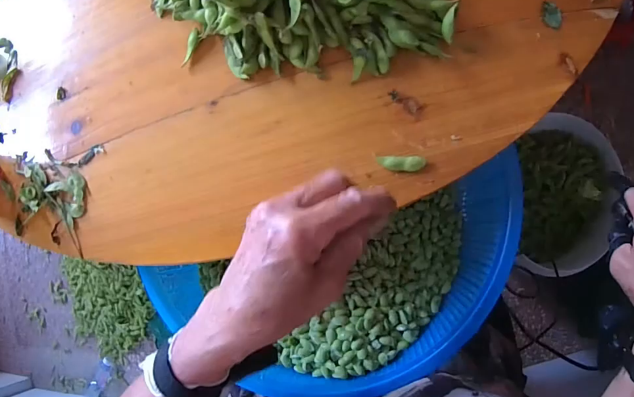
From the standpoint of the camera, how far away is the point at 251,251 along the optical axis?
236 mm

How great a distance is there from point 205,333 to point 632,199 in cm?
37.9

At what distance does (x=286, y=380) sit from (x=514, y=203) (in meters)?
0.286

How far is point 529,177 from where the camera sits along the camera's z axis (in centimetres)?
76.2

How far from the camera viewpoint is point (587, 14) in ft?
0.962

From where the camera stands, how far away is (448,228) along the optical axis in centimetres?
46.1

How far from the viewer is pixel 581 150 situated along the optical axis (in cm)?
70.4

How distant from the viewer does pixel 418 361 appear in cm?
35.5

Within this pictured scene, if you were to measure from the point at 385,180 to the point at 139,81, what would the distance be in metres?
0.249

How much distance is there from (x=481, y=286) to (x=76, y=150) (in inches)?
16.70

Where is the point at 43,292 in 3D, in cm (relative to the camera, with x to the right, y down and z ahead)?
(-98.0, 34.7, 118.5)

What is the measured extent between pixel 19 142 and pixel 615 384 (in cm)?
70.3

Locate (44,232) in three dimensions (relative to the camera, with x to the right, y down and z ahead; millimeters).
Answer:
(-288, 37, 357)

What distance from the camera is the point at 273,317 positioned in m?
0.231

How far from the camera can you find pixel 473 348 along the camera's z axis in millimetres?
404

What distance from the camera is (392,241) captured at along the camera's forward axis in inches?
17.45

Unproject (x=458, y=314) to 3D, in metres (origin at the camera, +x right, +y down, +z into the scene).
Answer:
(0.139, 0.112, 0.365)
